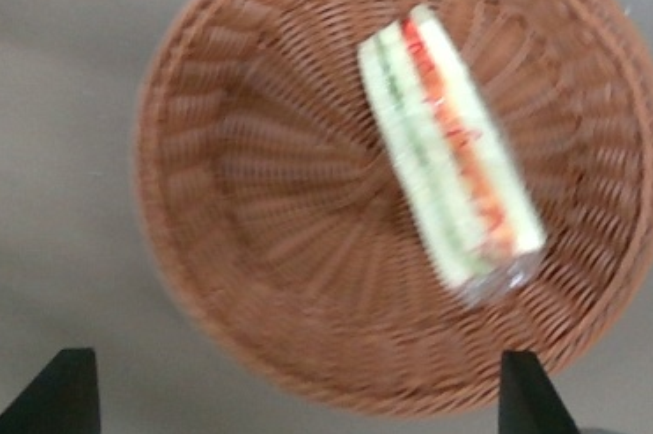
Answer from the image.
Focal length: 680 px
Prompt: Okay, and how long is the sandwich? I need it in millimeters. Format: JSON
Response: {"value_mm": 156}

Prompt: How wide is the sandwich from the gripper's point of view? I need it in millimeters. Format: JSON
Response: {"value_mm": 52}

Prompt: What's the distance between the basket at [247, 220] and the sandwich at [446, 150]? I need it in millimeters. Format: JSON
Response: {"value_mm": 159}

